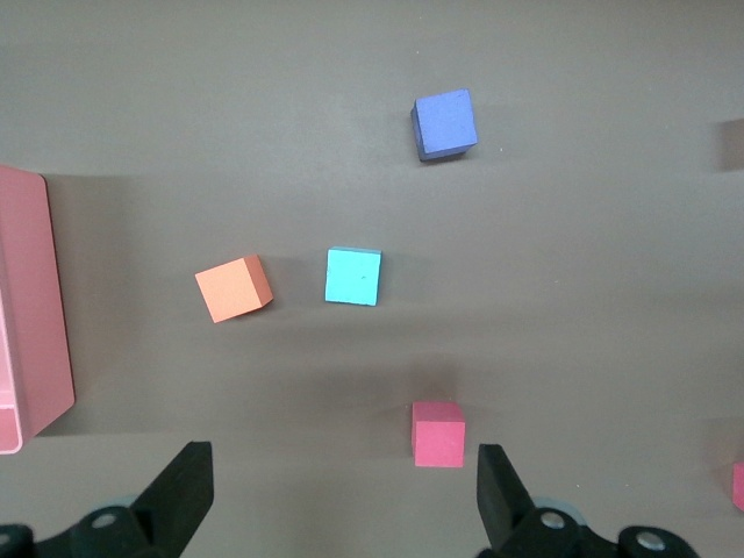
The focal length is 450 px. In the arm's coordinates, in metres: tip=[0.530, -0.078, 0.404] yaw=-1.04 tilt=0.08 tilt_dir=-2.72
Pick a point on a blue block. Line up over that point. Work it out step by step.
Blue block: pixel (352, 278)
Going straight down, the gripper lands at: (369, 286)
Gap right in the picture ~ -0.019 m
Gap up in the picture ~ 0.010 m
Picture right, in the arm's axes = (cos(yaw), sin(yaw)) = (cos(-1.04), sin(-1.04)) = (0.506, -0.862)
Picture up, in the arm's axes = (-sin(yaw), cos(yaw)) = (0.862, 0.506)
Move = gap right * picture right + gap up * picture up = -0.019 * (0.506, -0.862) + 0.010 * (0.862, 0.506) = (-0.001, 0.021) m
Goal = tip + move = (0.530, -0.078) + (-0.001, 0.021) = (0.529, -0.057) m
Length of the move = sqrt((-0.001)**2 + 0.021**2) = 0.021 m
Lined up to begin with (within 0.02 m)? 0.021 >= 0.02, so no
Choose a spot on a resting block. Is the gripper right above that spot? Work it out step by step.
Resting block: pixel (437, 433)
Going straight down, the gripper lands at: (369, 286)
Gap right in the picture ~ 0.078 m
Gap up in the picture ~ -0.178 m
Picture right, in the arm's axes = (cos(yaw), sin(yaw)) = (cos(-1.04), sin(-1.04)) = (0.506, -0.862)
Picture up, in the arm's axes = (-sin(yaw), cos(yaw)) = (0.862, 0.506)
Move = gap right * picture right + gap up * picture up = 0.078 * (0.506, -0.862) + (-0.178) * (0.862, 0.506) = (-0.114, -0.157) m
Goal = tip + move = (0.530, -0.078) + (-0.114, -0.157) = (0.416, -0.235) m
Length of the move = sqrt((-0.114)**2 + (-0.157)**2) = 0.194 m
Lined up (within 0.02 m)? 0.194 >= 0.02, so no
